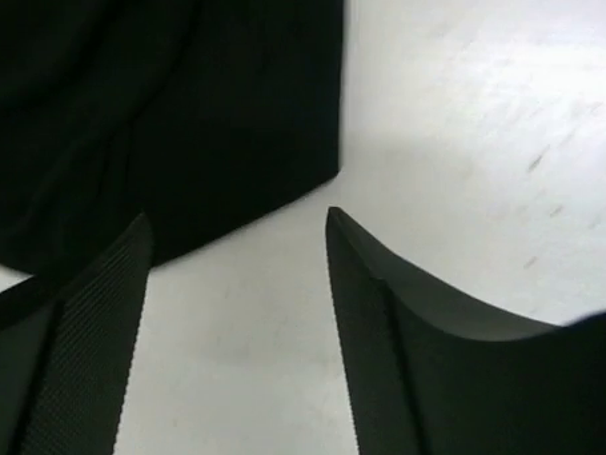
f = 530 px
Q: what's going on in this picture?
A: a gripper's two dark fingers are over a whitish, scuffed surface with a piece of black cloth lying on it.
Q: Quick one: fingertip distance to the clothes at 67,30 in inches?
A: 6.8 in
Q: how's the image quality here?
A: it's blurry and a bit dim, with glare on the pale surface toward the upper right.
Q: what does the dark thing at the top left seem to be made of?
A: some kind of fabric
